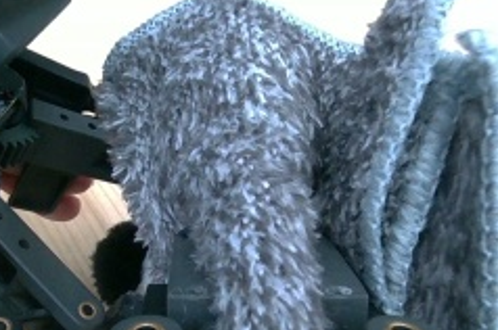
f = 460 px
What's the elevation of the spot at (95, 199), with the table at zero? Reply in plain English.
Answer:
It's 0.0 cm up.
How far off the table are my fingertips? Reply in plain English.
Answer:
I'd estimate 10.2 cm.
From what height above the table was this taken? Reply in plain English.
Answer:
The camera is at 20.3 cm.
